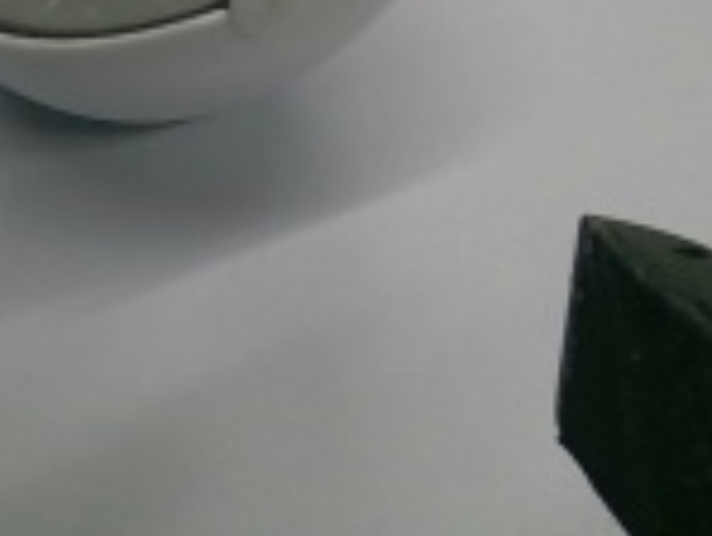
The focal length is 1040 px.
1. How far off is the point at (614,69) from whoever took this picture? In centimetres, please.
21.1 centimetres
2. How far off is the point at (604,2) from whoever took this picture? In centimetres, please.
22.1 centimetres
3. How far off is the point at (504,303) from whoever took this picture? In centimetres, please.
17.4 centimetres
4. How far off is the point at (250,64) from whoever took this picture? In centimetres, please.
14.1 centimetres
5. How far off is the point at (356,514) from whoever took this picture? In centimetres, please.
14.8 centimetres
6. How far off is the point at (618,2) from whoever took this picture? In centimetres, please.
22.2 centimetres
